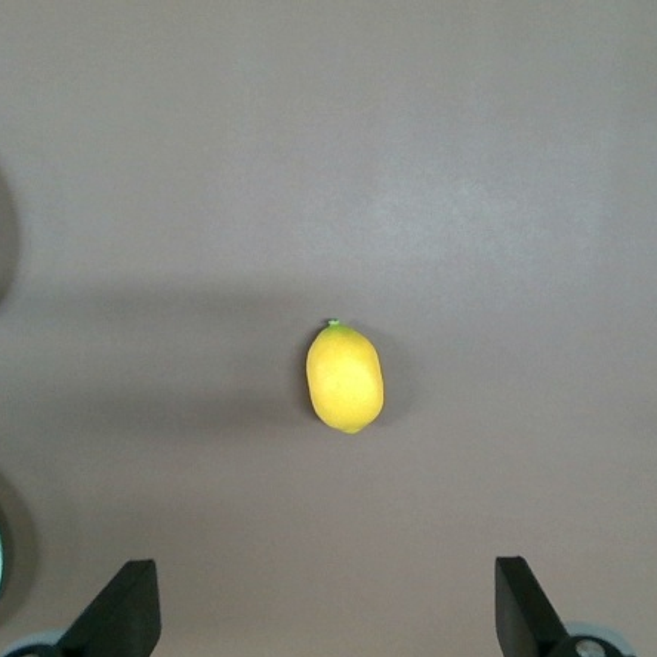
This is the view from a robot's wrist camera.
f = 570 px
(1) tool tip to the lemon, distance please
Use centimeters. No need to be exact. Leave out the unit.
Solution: 28
